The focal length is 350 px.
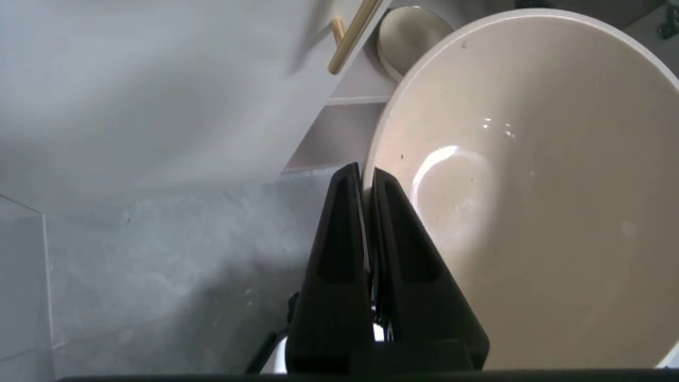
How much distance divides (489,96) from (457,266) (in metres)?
0.082

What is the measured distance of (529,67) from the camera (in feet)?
0.469

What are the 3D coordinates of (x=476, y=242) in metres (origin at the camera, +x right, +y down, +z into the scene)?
(0.069, 0.024, 0.172)

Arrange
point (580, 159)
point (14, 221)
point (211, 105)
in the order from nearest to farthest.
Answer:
1. point (580, 159)
2. point (211, 105)
3. point (14, 221)

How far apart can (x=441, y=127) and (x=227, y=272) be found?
67.4 centimetres

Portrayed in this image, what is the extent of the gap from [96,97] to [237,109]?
0.421ft

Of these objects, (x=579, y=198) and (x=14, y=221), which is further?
(x=14, y=221)

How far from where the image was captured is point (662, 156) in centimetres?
14.0

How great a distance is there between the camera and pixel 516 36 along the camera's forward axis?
0.424 ft

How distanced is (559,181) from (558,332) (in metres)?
0.070

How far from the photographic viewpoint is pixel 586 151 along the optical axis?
0.522 feet

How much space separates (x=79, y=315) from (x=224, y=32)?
643mm

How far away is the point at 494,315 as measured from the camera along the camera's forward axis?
158 mm

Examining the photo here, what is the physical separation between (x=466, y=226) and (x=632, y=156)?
76mm

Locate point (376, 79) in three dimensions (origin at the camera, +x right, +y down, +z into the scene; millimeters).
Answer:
(56, -167, 504)

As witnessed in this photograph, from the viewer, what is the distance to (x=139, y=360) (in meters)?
0.643

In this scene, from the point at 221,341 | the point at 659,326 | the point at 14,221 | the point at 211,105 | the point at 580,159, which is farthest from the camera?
the point at 221,341

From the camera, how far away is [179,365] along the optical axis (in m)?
0.665

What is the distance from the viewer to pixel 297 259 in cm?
79.8

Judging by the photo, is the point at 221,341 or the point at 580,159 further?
the point at 221,341

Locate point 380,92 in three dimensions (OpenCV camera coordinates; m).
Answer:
(0.061, -0.146, 0.500)

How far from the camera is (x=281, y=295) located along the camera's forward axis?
766 millimetres

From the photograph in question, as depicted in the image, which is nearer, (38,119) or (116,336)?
(38,119)
